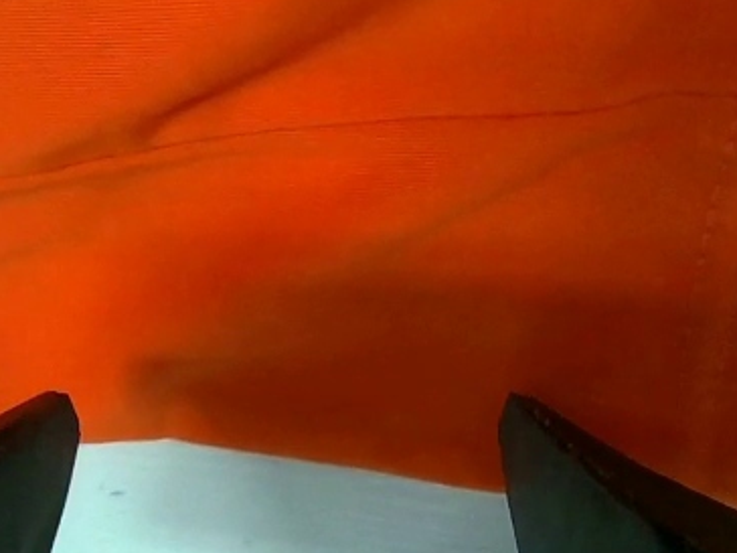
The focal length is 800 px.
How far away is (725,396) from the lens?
5.73 inches

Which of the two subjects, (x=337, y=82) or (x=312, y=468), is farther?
(x=312, y=468)

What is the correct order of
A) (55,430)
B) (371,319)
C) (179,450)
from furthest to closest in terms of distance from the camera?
(179,450), (371,319), (55,430)

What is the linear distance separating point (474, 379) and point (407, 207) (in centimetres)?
3.9

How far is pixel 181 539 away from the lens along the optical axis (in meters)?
0.199

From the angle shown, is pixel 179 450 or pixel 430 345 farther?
pixel 179 450

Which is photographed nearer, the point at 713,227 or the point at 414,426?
the point at 713,227

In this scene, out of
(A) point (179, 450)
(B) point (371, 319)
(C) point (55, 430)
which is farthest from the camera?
(A) point (179, 450)

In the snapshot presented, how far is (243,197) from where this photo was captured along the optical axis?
0.161m

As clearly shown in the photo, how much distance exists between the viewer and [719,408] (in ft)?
0.481

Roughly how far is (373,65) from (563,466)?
0.257ft

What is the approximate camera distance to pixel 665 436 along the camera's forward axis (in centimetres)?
15.2

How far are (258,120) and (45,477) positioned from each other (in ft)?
0.252

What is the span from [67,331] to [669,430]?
0.133 metres

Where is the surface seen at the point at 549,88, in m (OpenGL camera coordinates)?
(0.031, 0.032, -0.139)

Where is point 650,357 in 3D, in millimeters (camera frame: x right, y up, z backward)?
(53, -15, -150)

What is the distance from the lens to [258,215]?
16.1 centimetres

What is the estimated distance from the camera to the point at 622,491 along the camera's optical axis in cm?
9.8

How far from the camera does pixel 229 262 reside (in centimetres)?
16.5

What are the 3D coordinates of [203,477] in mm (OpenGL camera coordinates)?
(-41, -49, -190)

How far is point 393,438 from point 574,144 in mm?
72

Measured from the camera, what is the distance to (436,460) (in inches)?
6.77

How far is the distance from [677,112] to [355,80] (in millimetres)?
56
